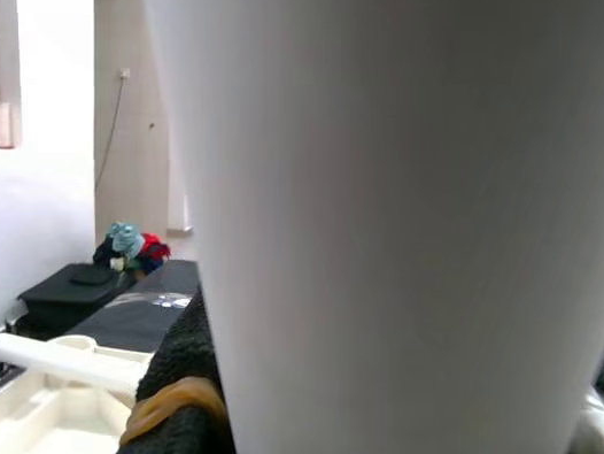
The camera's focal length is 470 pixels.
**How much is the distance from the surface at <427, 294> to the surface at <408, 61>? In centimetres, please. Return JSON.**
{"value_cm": 2.4}

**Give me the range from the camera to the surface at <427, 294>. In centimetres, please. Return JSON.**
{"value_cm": 4.9}

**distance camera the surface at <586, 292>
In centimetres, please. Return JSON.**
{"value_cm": 5.2}

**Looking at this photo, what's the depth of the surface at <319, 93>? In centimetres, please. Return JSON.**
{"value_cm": 4.2}

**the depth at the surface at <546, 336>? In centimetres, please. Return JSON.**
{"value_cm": 5.3}

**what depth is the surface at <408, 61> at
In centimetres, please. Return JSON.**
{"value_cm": 4.0}

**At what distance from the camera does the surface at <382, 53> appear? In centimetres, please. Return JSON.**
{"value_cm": 4.0}

